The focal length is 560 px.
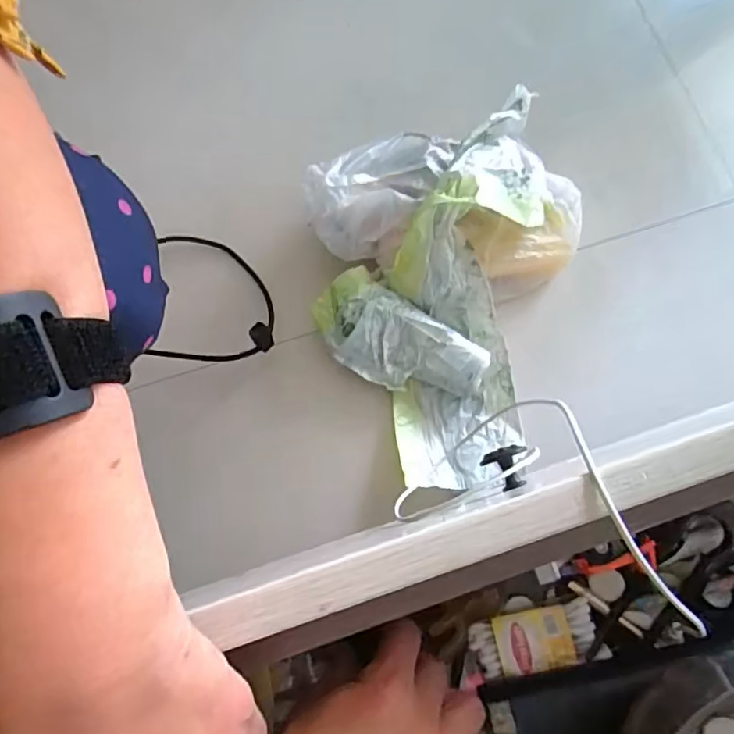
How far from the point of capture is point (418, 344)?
1.594 ft

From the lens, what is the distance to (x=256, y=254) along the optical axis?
0.541 m

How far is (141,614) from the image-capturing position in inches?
6.32

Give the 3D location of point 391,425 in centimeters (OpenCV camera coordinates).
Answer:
(2.2, 5.1, 49.4)

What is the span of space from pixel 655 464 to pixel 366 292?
29.5cm

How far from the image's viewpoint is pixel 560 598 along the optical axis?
34.8 centimetres

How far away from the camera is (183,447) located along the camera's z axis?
0.487 m

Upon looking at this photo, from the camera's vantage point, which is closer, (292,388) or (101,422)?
(101,422)

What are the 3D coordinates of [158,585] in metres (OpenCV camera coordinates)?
(-0.063, 0.066, 0.168)

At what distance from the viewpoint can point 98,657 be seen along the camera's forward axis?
0.496 feet

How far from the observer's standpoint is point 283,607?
8.87 inches

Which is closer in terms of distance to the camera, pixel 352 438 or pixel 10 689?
pixel 10 689

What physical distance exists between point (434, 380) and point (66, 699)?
383mm

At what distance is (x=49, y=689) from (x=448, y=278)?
0.408 m

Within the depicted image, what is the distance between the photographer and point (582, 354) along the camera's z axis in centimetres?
52.6

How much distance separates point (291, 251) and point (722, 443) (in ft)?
1.288

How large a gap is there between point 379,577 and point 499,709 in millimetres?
157

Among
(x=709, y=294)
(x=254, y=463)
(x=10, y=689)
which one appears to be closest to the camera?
(x=10, y=689)

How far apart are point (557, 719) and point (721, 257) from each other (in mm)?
456

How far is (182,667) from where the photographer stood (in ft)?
0.582

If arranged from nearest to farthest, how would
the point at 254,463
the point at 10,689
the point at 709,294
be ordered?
the point at 10,689 → the point at 254,463 → the point at 709,294

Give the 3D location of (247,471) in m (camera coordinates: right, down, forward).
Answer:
(-0.102, 0.090, 0.480)
